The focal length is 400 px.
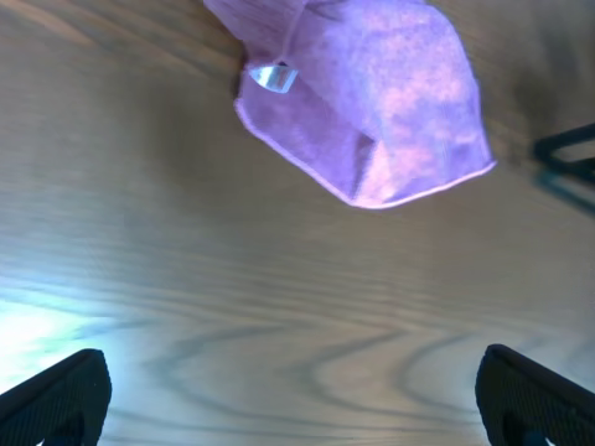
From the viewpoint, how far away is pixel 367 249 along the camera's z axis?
13.89 inches

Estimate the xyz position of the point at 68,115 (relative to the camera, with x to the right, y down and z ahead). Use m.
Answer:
(-0.151, -0.071, 0.259)

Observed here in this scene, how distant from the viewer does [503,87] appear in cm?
41.0

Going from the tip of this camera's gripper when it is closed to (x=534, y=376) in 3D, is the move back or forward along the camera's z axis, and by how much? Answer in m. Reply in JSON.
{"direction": "back", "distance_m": 0.019}

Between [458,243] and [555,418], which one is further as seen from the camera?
[458,243]

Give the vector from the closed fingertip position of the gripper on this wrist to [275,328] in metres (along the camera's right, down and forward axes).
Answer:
(-0.014, 0.051, 0.226)

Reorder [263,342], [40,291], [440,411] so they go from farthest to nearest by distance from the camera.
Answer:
[440,411] > [263,342] > [40,291]

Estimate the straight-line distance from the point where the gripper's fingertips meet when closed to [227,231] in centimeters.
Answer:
21.6

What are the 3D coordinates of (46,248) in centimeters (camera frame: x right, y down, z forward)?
(-16.4, 1.7, 25.6)

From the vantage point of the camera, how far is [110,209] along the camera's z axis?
0.27m

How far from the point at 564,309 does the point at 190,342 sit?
16.30 inches

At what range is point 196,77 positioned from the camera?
0.29m

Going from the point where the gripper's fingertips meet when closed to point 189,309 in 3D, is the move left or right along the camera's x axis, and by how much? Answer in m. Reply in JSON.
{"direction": "left", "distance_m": 0.076}

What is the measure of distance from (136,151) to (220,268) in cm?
10.3

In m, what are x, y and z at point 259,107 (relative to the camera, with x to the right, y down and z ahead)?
(-0.029, -0.088, 0.305)

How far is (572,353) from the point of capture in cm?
46.7

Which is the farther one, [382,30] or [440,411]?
[440,411]

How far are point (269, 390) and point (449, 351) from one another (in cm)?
18.5

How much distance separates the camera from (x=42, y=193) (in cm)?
25.4

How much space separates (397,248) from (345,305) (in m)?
0.07

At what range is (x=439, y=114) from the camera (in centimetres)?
37.1

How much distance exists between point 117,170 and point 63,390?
0.22m

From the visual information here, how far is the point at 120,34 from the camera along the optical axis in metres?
0.27

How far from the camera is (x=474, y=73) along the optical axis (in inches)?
15.51

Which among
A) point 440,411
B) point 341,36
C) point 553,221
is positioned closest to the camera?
point 341,36

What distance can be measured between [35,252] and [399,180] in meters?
0.28
